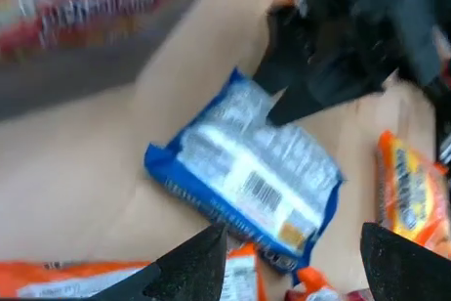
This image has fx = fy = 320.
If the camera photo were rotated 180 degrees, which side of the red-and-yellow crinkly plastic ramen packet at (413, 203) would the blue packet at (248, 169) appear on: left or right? right
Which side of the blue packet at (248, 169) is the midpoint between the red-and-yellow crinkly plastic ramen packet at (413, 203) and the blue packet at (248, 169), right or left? right
